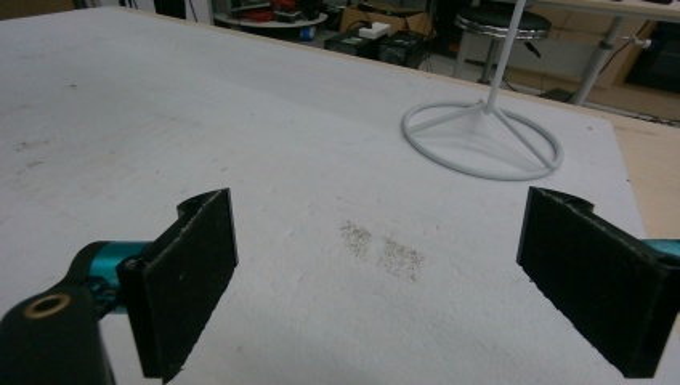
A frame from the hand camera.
more remote of the spot at x=250, y=324 and the spot at x=87, y=207 = spot at x=87, y=207
the spot at x=207, y=239 z-depth (m) = 0.080
far object the spot at x=313, y=76 vs the spot at x=562, y=158 = spot at x=313, y=76
straight-line distance the spot at x=207, y=239 to the spot at x=250, y=324 (m) = 0.088
the spot at x=639, y=320 camera distance (m) = 0.063
